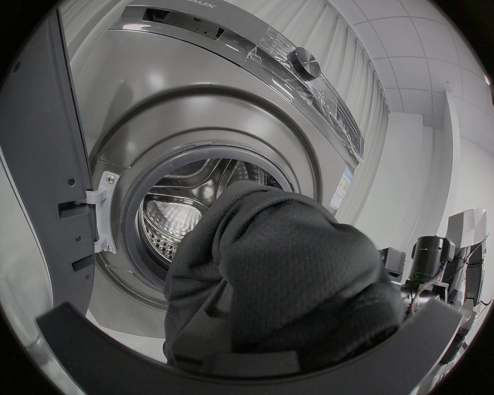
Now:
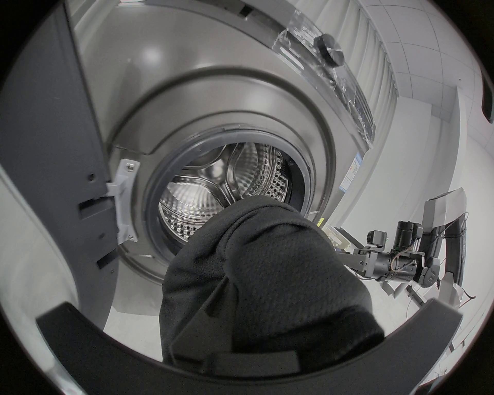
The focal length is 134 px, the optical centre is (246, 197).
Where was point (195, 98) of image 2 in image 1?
[171, 117]
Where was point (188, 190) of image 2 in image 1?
[180, 211]
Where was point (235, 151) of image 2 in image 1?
[226, 172]
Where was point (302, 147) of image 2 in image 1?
[282, 163]
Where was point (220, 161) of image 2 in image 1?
[210, 182]
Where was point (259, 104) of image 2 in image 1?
[234, 121]
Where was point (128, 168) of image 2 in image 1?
[109, 180]
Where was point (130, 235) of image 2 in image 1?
[109, 246]
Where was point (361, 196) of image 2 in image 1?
[359, 215]
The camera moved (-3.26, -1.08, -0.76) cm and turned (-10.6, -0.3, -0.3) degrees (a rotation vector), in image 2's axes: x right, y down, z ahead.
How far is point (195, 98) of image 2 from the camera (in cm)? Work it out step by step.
In image 1: (171, 117)
Lens distortion: too large to triangulate
Estimated depth ≈ 12.2 cm
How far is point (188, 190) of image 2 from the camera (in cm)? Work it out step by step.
In image 1: (180, 211)
Lens distortion: too large to triangulate
Estimated depth ≈ 46.9 cm
